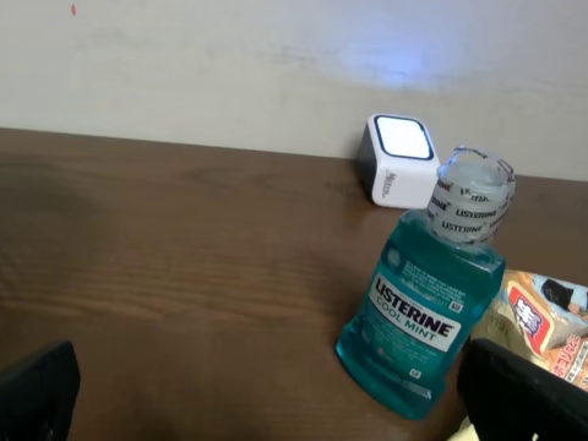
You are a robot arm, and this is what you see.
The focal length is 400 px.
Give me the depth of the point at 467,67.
roughly 59.8 cm
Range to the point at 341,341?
roughly 31.0 cm
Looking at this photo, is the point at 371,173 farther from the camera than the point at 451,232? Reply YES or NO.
YES
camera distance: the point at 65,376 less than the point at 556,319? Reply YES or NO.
YES
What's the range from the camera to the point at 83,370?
roughly 26.3 cm
